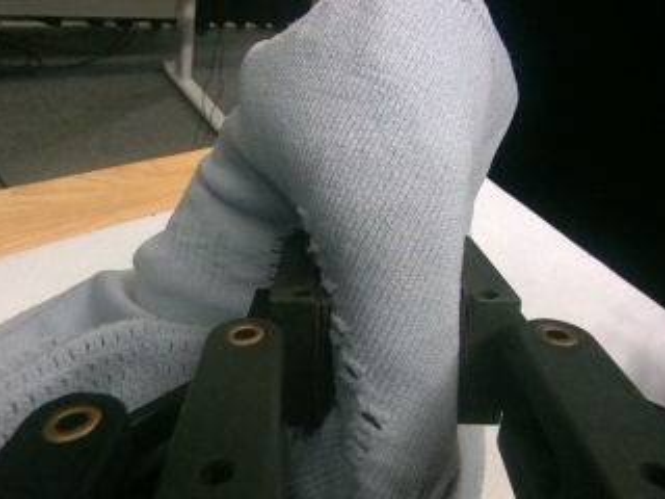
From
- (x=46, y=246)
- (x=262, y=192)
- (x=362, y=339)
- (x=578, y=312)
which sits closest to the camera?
(x=362, y=339)

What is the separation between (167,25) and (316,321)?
2359 millimetres

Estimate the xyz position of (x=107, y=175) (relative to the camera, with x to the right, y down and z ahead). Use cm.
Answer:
(-21.5, -7.0, 42.8)

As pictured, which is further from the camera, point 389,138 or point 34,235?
point 34,235

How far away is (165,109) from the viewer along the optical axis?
161.1cm

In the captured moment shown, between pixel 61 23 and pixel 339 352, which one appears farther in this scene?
pixel 61 23

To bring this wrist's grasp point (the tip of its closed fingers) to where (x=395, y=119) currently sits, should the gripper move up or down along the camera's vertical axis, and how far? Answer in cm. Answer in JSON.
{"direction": "up", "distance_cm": 3.0}

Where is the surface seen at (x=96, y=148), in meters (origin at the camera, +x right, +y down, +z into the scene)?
(-0.714, -0.305, 1.360)

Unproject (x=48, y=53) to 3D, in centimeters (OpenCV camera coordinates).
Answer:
(-105.5, -73.1, 166.5)

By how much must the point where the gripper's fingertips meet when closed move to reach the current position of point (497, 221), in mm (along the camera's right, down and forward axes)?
(184, -41, 414)

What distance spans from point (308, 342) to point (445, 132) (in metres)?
0.045

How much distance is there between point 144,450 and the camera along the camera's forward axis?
0.215 feet

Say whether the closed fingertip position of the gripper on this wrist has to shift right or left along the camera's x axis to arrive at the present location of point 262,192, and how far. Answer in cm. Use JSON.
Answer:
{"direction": "left", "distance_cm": 2.5}

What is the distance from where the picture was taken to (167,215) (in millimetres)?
385

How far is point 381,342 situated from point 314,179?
3.1 cm

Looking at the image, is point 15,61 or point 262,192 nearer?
point 262,192

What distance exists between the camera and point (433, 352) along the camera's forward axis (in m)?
0.076

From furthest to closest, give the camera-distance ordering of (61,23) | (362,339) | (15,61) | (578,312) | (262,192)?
(61,23), (15,61), (578,312), (262,192), (362,339)

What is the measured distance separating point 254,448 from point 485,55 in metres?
0.084

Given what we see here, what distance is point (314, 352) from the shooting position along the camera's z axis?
0.260 feet

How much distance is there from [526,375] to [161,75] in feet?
6.456

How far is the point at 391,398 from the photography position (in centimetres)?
7.6

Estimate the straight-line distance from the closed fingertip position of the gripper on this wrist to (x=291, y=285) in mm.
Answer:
35

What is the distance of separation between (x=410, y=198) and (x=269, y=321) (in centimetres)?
3.2

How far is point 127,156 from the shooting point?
137.3 cm

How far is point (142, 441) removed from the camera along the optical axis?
0.065 meters

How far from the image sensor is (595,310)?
1.499ft
